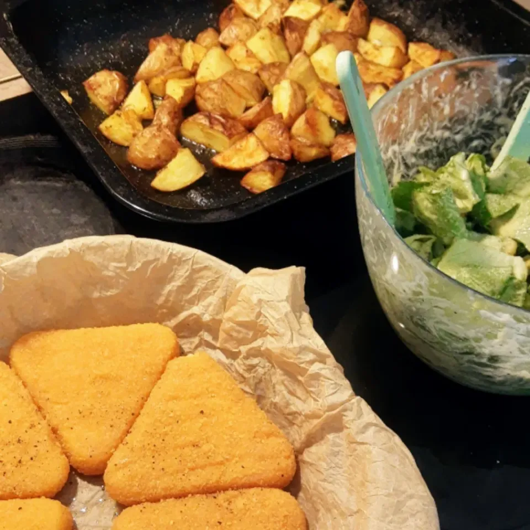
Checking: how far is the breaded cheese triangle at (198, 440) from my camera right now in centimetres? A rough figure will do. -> ~54 cm
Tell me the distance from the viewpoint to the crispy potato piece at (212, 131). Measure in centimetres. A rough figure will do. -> ~73 cm
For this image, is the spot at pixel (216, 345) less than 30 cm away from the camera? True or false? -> False
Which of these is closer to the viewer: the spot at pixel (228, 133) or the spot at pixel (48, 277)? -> The spot at pixel (48, 277)
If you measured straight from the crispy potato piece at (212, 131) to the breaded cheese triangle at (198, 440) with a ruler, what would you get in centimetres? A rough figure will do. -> ~28 cm
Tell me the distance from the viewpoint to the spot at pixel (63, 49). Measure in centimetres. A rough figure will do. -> ~80 cm
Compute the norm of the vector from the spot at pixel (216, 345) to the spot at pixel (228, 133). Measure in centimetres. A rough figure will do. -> ~21 cm
